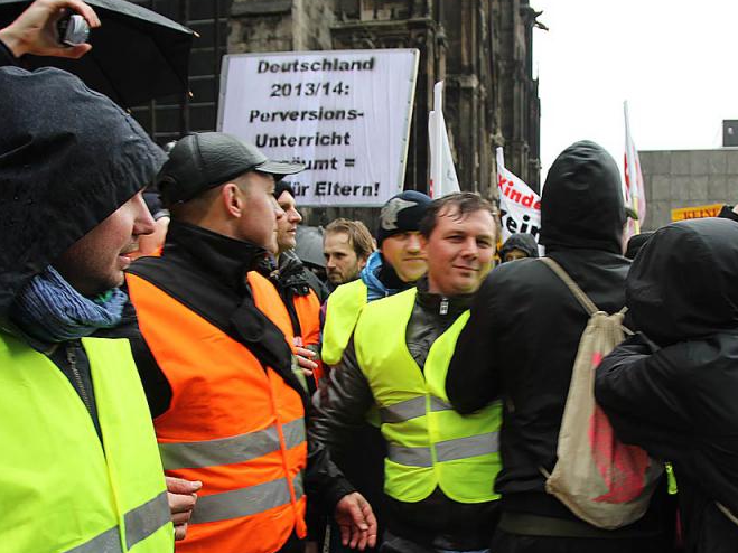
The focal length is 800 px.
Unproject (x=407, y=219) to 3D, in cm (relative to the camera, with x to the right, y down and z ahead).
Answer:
(18, -27, 379)

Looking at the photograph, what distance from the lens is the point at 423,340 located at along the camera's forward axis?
283cm

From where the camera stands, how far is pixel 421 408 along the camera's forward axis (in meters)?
2.74

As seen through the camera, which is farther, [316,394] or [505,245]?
[505,245]

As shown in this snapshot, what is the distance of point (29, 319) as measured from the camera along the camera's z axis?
1271mm

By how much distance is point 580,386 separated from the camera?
2.34m

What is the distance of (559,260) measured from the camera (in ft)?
8.30

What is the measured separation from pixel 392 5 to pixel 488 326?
50.0 ft

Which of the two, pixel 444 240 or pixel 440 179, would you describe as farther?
pixel 440 179

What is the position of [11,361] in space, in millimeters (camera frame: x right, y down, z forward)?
(-560, 133, 1254)

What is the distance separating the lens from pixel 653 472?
235 centimetres

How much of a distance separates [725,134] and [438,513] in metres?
44.1

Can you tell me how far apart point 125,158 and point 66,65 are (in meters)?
2.17

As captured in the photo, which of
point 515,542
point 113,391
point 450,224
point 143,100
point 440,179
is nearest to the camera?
point 113,391

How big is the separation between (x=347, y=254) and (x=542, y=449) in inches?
123

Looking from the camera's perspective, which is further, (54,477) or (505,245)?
(505,245)

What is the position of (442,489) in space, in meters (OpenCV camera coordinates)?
(0.25, 0.71, 2.65)

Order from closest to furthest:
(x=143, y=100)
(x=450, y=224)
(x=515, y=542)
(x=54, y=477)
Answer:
(x=54, y=477) < (x=515, y=542) < (x=450, y=224) < (x=143, y=100)

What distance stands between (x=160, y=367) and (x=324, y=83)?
6528 mm

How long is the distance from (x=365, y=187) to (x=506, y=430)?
5.67 metres

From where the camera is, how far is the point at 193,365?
2.23 meters

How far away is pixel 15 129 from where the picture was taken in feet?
4.16

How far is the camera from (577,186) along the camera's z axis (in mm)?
2535
